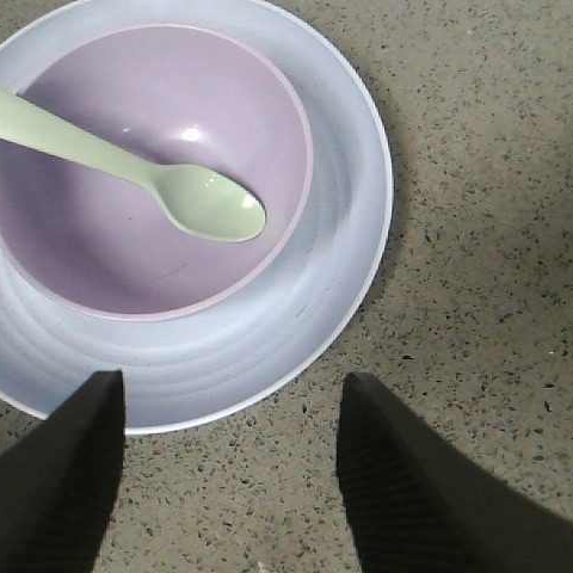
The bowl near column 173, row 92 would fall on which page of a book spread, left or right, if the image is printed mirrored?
Right.

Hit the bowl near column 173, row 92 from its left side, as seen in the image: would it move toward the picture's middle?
Yes.

